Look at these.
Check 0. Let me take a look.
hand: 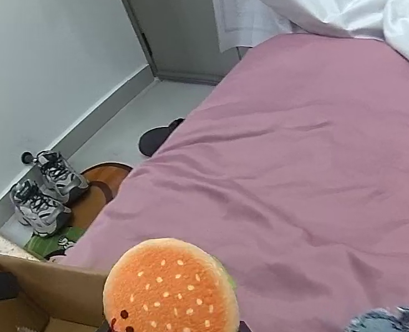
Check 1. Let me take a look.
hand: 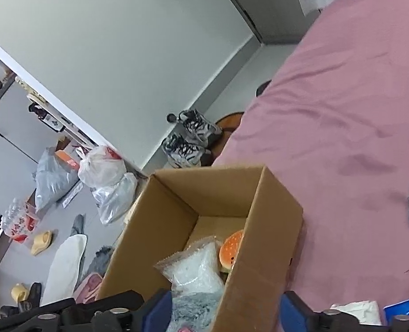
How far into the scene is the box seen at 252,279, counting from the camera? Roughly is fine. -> 24 centimeters.
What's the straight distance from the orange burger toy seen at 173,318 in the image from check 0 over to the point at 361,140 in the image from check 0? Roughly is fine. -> 35 centimeters.
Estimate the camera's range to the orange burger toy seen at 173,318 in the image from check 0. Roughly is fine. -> 11 centimeters.
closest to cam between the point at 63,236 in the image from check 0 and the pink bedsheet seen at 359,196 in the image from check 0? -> The pink bedsheet seen at 359,196 in the image from check 0.
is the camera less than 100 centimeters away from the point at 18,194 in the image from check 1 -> No.
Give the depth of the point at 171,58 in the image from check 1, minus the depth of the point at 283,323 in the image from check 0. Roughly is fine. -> 113 centimeters.
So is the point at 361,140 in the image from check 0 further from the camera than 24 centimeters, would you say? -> Yes.
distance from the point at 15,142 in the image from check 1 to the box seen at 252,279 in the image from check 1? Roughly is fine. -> 237 centimeters.
